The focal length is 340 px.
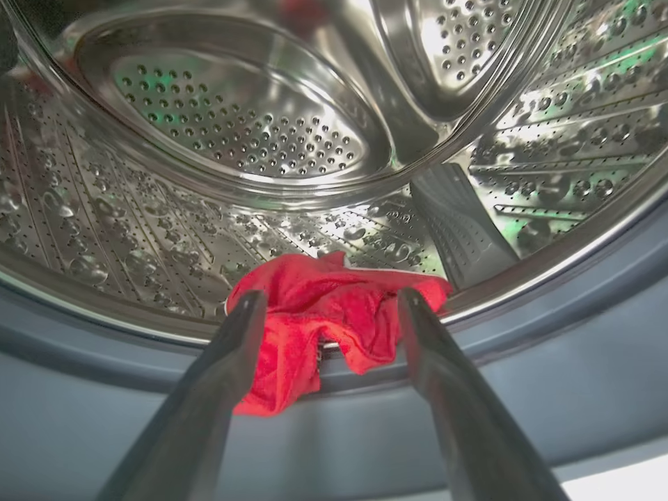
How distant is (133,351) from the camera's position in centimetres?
19.3

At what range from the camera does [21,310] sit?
0.177 meters

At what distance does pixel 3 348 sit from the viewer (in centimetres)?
16.1

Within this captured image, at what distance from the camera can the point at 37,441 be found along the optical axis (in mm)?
145

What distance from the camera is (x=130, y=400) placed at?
181 millimetres

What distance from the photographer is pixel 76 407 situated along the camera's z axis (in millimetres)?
165

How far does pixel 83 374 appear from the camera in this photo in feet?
0.588

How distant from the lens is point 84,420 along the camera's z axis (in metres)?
0.163

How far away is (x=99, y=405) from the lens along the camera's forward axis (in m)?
0.172
